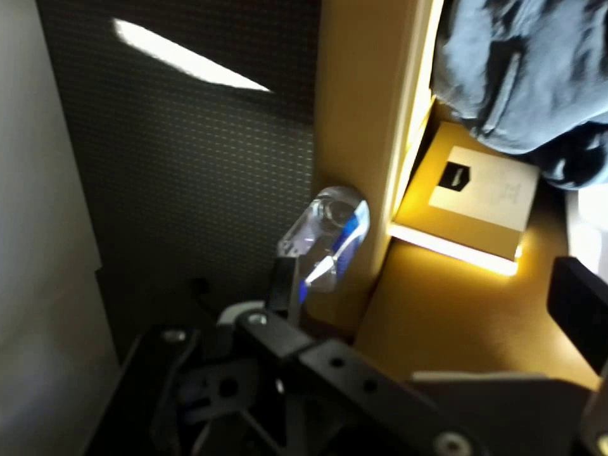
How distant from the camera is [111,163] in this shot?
1.649 metres

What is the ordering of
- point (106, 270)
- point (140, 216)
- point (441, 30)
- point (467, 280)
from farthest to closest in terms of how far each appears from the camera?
point (106, 270)
point (140, 216)
point (467, 280)
point (441, 30)

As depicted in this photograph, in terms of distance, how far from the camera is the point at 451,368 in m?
0.523

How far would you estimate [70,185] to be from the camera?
172.6 cm

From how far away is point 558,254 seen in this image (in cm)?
58.1

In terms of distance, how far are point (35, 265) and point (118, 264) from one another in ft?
0.966

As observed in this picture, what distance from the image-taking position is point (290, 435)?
0.102m

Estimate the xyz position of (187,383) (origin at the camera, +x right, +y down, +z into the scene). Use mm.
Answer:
(-25, 33, 102)

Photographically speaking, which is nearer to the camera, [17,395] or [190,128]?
[190,128]

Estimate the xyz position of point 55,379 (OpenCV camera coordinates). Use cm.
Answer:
(-102.0, 62.4, 200.6)

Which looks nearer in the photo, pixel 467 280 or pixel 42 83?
pixel 467 280

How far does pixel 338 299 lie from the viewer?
0.642 m

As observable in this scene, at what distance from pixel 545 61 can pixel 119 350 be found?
226.4 centimetres

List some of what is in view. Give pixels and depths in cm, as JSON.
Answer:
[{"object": "bottle", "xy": [337, 232], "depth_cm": 48.1}]

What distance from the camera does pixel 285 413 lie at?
0.341 feet

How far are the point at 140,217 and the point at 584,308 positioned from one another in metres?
1.737

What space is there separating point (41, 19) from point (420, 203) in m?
1.380

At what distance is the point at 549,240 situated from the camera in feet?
1.955
